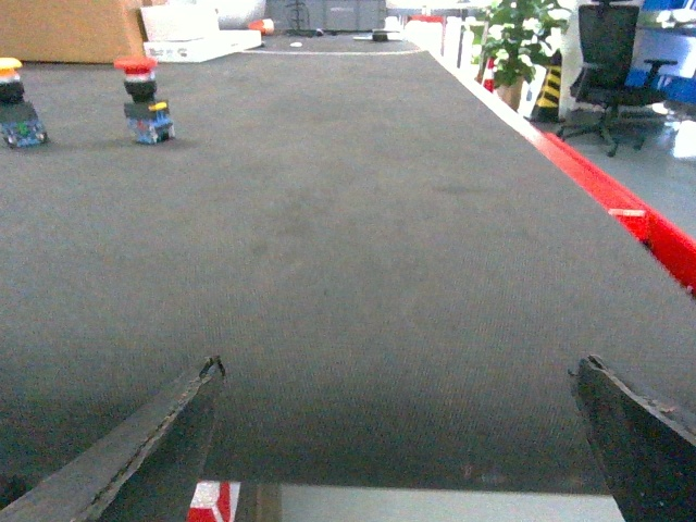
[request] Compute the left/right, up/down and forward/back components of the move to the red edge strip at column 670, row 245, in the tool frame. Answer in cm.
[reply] right 20.5, down 6.6, forward 19.7
